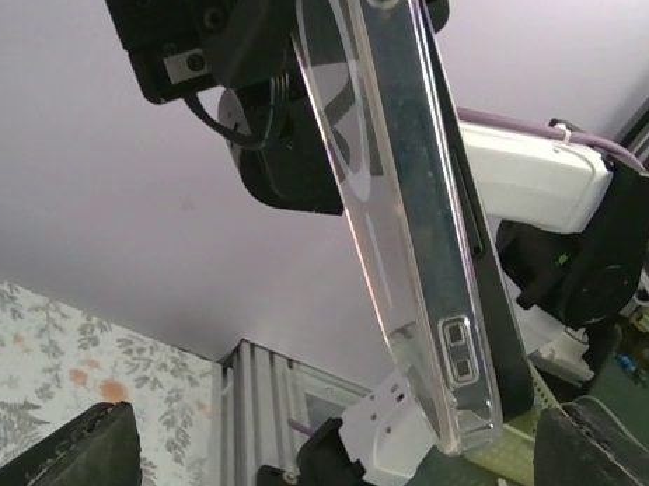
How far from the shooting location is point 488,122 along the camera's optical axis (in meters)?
0.376

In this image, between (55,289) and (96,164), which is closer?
(96,164)

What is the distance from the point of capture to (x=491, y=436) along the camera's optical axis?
0.105 m

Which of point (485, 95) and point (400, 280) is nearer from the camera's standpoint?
point (400, 280)

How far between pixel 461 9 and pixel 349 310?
0.413 meters

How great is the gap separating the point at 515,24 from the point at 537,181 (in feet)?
1.252

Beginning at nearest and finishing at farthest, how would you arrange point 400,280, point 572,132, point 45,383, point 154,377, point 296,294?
1. point 400,280
2. point 572,132
3. point 45,383
4. point 154,377
5. point 296,294

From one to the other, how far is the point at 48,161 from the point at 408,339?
660mm

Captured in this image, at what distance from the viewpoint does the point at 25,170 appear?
0.678 m

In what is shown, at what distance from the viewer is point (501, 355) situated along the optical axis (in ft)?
0.340

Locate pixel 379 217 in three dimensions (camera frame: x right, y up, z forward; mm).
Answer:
(10, 5, 115)

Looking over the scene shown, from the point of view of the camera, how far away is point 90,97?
65.5 centimetres

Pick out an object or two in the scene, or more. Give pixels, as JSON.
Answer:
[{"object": "clear case", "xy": [404, 163]}]

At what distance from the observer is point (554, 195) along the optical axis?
0.380 m

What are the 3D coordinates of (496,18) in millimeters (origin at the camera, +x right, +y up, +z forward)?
(195, 253, 672)

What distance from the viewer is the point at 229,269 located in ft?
2.559

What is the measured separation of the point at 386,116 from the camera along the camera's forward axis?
97 mm

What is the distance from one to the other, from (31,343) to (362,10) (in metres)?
0.620
